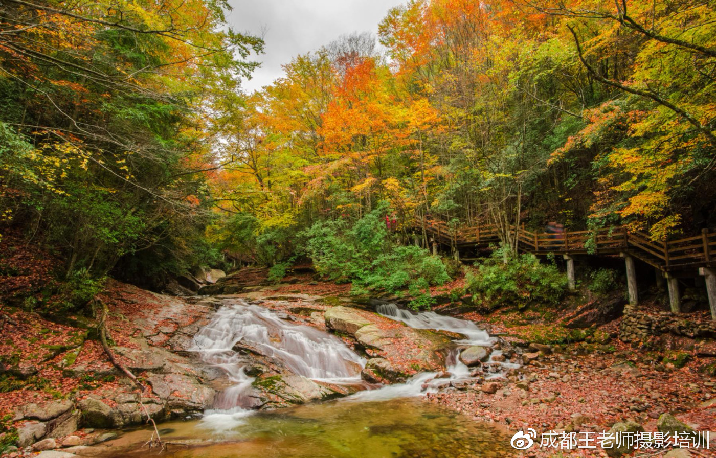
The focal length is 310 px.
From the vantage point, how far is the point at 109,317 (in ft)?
28.8

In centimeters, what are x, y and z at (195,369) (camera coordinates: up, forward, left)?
(-345, 757, 399)

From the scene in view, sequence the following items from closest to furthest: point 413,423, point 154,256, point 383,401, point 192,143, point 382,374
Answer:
point 413,423, point 383,401, point 382,374, point 192,143, point 154,256

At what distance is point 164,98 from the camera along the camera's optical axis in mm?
5176

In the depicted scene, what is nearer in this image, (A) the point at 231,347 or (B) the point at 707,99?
(B) the point at 707,99

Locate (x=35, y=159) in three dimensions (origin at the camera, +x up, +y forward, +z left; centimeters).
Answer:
(107, 471, 493)

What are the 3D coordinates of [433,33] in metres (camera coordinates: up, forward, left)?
(11.66, 18.42, -4.54)

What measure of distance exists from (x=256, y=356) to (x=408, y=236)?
1214cm

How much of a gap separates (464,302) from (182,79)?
1442 cm

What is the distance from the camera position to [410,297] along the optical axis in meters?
14.3

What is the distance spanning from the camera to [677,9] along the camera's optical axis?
5.62m

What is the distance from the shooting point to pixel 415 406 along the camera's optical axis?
256 inches

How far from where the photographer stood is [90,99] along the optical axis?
8.00 meters

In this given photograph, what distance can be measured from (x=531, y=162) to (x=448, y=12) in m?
9.73

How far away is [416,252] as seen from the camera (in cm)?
1507

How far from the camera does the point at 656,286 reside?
10.5m

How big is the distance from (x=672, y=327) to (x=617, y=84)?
781 cm

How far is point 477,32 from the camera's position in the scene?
51.1ft

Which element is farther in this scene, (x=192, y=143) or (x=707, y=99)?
(x=192, y=143)

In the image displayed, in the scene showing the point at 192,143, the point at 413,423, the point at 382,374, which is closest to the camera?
the point at 413,423

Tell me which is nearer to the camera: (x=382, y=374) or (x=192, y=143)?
(x=382, y=374)

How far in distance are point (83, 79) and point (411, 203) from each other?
14.0m

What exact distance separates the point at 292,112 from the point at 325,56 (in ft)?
16.8
